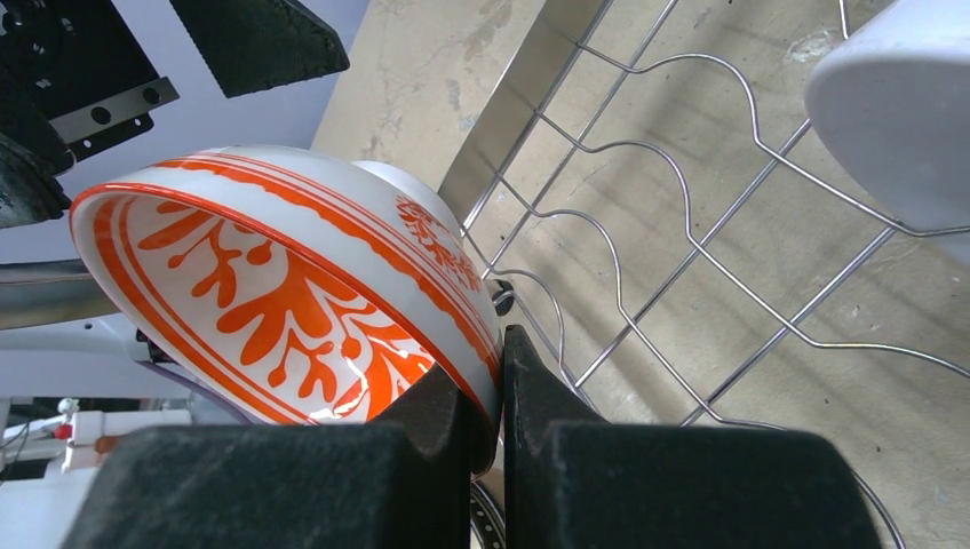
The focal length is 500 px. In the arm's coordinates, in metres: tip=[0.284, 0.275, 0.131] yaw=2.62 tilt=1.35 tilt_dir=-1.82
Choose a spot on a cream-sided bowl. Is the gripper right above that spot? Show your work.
Cream-sided bowl: at (284, 268)
Going straight down, the gripper lands at: (692, 370)
Gap right in the image ≈ -0.039 m
Gap up in the image ≈ 0.020 m
Image right, in the arm's axes = (cos(yaw), sin(yaw)) = (cos(2.62), sin(2.62)) = (-0.867, 0.498)
Image up, in the arm's axes = (-sin(yaw), cos(yaw)) = (-0.498, -0.867)
Move = gap right * image right + gap up * image up = -0.039 * (-0.867, 0.498) + 0.020 * (-0.498, -0.867) = (0.024, -0.037) m
New position = tip + move = (0.284, 0.275) + (0.024, -0.037) = (0.308, 0.238) m
Distance to move = sqrt(0.024^2 + (-0.037)^2) = 0.044 m
Lined up (within 0.02 m)? 0.044 >= 0.02, so no
